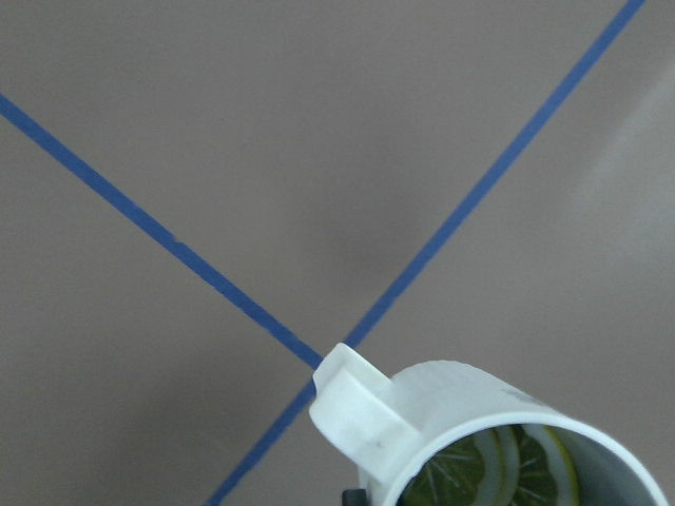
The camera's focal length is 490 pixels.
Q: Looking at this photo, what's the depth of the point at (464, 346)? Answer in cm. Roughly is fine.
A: Close to 34 centimetres.
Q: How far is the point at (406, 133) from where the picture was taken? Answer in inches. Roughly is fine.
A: It's roughly 13 inches from the lens.
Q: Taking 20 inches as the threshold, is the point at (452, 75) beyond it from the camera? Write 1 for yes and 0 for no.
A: 0
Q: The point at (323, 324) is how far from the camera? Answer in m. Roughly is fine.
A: 0.33 metres.
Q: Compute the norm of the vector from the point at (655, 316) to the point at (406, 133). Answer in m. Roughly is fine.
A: It's about 0.22 metres.
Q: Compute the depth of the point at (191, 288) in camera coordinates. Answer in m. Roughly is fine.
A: Looks like 0.32 metres.
